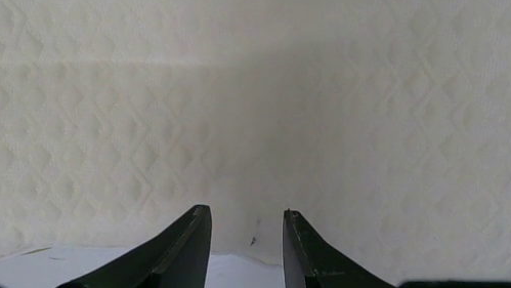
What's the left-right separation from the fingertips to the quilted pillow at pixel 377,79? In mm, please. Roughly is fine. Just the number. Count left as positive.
-56
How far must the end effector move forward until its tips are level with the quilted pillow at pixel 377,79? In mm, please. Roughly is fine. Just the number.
58
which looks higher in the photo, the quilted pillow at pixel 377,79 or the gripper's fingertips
the quilted pillow at pixel 377,79
